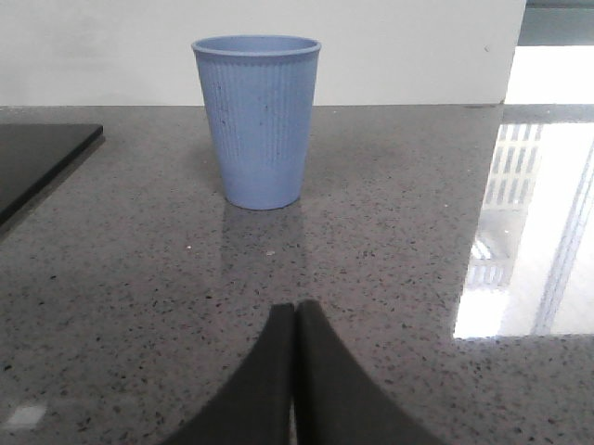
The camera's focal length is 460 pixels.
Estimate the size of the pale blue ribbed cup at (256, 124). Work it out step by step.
Real size ~ 12.7 cm
Edge pixels: (256, 35), (256, 209)
Size in pixels = 209 - 35 = 174 px
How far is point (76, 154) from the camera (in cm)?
41.2
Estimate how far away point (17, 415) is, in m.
0.17
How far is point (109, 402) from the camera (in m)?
0.18
